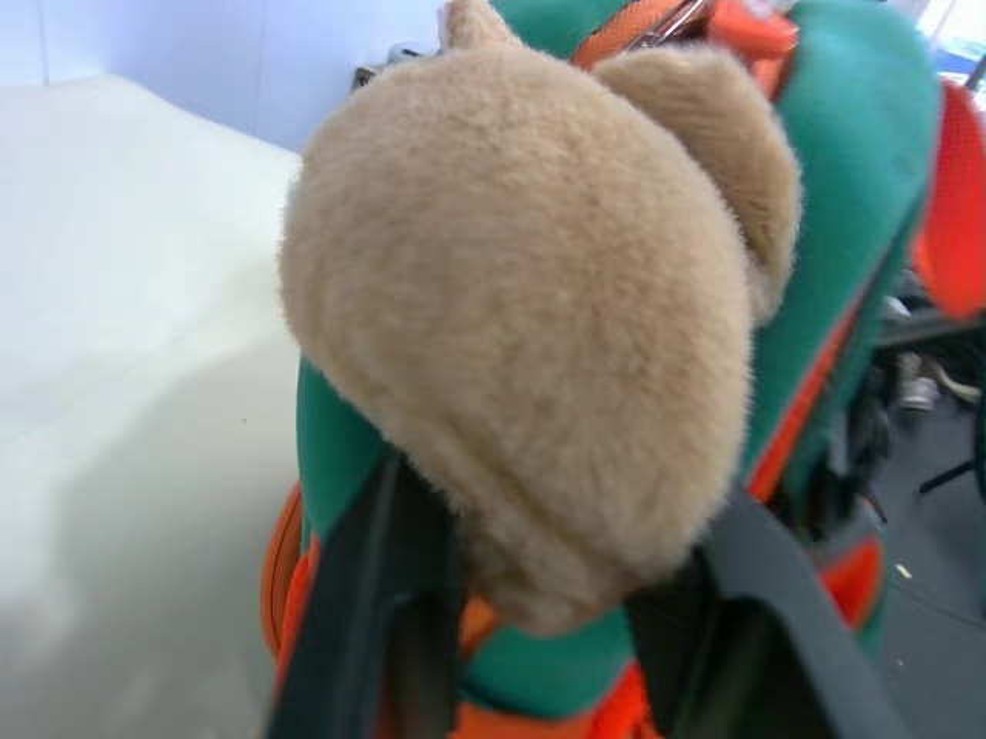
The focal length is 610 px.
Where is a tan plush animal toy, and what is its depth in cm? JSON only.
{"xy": [535, 254], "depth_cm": 6.1}
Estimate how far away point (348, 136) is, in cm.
6.9
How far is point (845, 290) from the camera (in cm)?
9.0
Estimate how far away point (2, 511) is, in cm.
28.0
